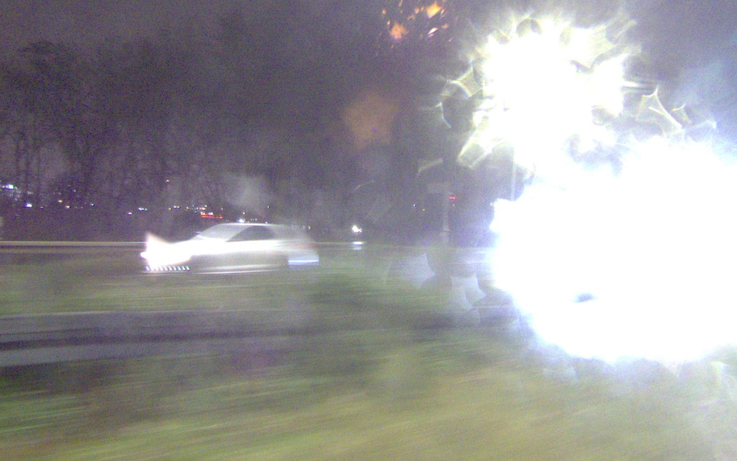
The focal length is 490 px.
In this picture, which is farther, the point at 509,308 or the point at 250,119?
the point at 250,119

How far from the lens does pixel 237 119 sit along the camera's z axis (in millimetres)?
20387

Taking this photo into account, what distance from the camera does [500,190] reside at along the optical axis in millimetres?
34241

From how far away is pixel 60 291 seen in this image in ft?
10.6

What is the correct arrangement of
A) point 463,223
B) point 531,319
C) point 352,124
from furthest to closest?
point 463,223 → point 352,124 → point 531,319

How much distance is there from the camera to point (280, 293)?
12.3 feet

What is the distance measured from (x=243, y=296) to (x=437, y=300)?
6.02ft

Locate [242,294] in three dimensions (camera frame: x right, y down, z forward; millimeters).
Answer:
(-957, 466, 3690)

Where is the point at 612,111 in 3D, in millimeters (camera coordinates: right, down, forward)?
(3132, -1476, 6627)

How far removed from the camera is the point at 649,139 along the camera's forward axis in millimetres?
38029

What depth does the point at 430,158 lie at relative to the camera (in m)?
26.0

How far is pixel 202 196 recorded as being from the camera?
1684 cm

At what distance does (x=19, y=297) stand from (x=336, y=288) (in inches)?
86.6

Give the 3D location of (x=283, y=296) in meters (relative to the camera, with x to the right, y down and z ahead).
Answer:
(-0.66, 0.49, 3.75)

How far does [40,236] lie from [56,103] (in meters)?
29.3

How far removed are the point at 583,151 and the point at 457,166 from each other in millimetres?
19141

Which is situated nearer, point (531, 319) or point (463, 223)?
point (531, 319)

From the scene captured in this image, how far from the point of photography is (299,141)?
20.0m

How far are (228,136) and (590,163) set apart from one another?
16522mm

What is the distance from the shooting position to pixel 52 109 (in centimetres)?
3364

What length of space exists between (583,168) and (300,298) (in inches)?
188

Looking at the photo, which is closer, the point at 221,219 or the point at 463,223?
the point at 221,219

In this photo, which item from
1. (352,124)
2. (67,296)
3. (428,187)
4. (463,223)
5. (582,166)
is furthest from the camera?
(463,223)
